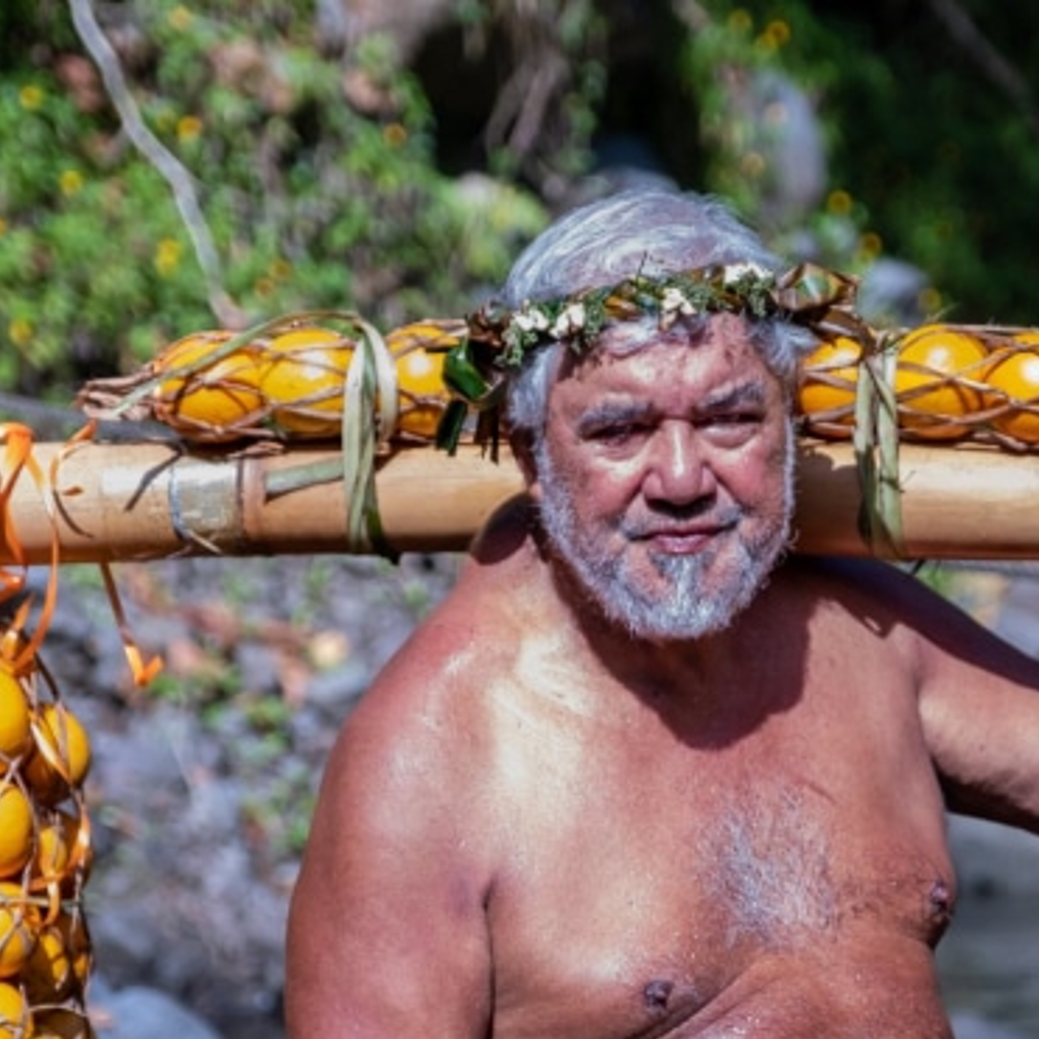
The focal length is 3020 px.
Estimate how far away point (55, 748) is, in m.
3.383
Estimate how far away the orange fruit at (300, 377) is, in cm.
325.2
